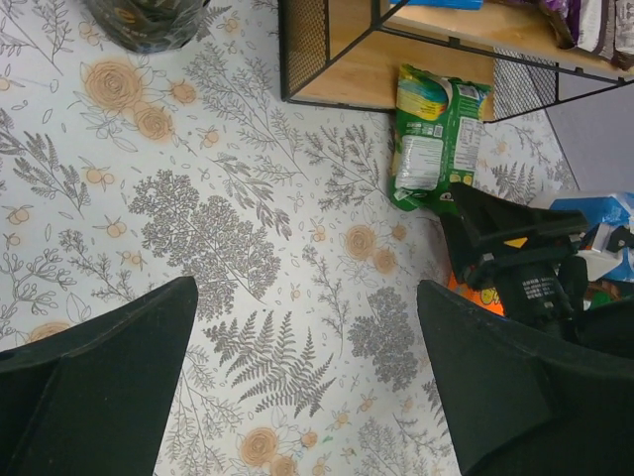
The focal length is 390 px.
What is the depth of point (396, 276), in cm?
46.0
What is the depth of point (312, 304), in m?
0.413
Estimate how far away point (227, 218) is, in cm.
37.0
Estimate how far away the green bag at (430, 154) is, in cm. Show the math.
True size ~ 14.2 cm
Edge pixels: (421, 205), (445, 78)
Size in the image = sqrt((445 - 421)**2 + (205 - 78)**2) = 129 px
Distance = focal length * true size / size in the image = 390 * 14.2 / 129 = 42.9 cm
